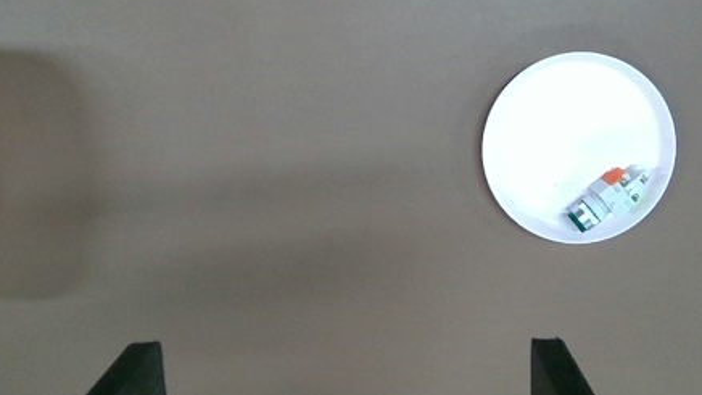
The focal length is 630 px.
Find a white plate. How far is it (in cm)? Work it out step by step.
Location: (580, 115)
Opposite edges: (483, 147), (675, 147)
Apparent span = 675 - 483 = 192 px
Real span: about 18.4 cm
Depth = focal length * real span / apparent span = 630 * 18.4 / 192 = 60.4 cm
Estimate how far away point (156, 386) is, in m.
0.146
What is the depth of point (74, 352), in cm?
64.8
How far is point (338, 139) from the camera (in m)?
0.620
